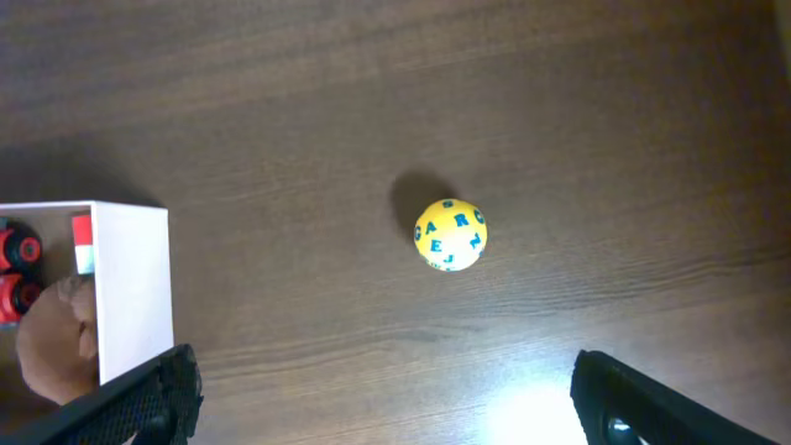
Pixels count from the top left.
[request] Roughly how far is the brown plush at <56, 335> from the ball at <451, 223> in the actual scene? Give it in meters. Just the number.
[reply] 0.337
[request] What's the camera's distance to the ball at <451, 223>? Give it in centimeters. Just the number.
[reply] 34.3
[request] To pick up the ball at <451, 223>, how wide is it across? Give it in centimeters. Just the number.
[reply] 6.3
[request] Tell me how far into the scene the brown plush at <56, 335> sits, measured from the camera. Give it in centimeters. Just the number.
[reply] 32.2
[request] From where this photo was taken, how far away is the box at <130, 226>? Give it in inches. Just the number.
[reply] 12.8
